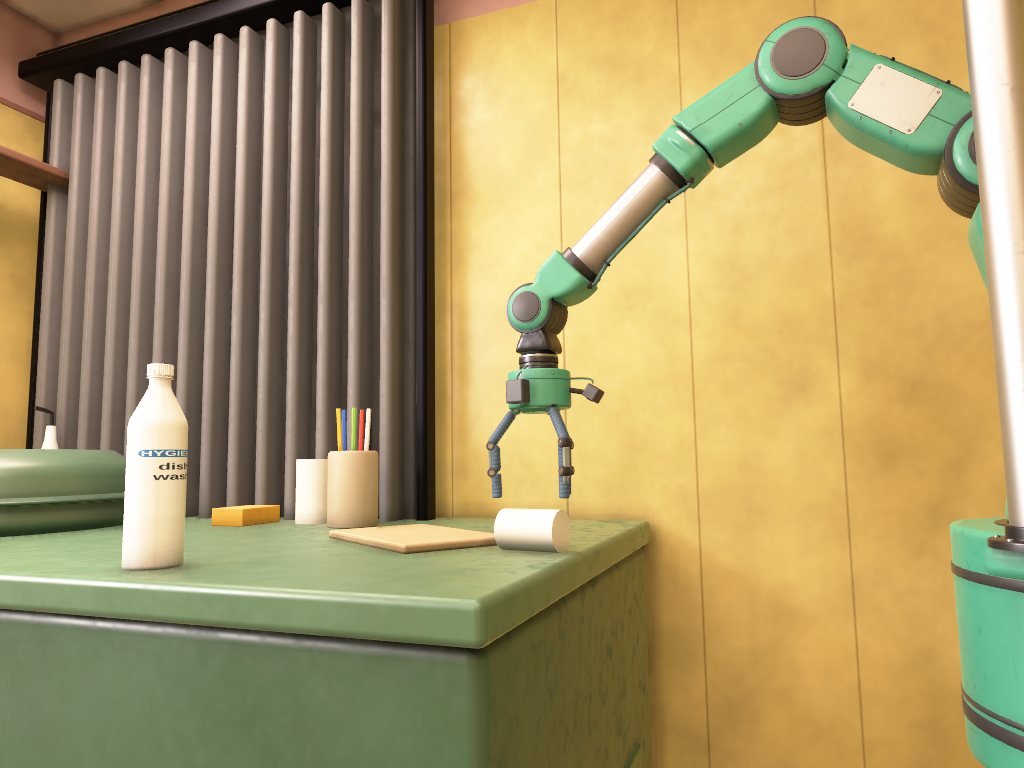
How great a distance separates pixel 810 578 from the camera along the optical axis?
58.37 inches

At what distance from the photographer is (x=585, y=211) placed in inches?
68.35

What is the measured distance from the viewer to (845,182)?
1533 millimetres

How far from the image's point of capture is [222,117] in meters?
2.008

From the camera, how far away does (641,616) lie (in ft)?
4.924

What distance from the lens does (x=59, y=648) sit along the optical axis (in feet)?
3.044

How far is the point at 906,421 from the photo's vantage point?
1.448 metres

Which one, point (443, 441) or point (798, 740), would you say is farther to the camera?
point (443, 441)

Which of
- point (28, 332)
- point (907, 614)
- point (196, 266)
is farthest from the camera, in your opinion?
point (28, 332)

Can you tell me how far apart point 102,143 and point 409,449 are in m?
1.400

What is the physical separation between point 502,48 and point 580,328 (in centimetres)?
78.2

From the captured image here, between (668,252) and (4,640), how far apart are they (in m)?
1.417

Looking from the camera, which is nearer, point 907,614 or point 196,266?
point 907,614

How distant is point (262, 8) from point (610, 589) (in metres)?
1.789

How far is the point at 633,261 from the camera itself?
1.682 metres

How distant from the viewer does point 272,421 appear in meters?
1.863

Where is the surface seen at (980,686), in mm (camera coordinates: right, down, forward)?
(516, 333, 783)

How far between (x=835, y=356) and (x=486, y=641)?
111.2 centimetres

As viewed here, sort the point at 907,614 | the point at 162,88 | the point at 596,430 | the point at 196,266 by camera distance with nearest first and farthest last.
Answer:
the point at 907,614, the point at 596,430, the point at 196,266, the point at 162,88

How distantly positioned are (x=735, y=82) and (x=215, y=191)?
150.3cm

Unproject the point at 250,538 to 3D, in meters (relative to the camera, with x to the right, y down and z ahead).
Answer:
(-0.494, 0.292, 1.345)

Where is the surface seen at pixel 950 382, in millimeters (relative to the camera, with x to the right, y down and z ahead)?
(880, -3, 1427)

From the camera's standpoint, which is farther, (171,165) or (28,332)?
(28,332)
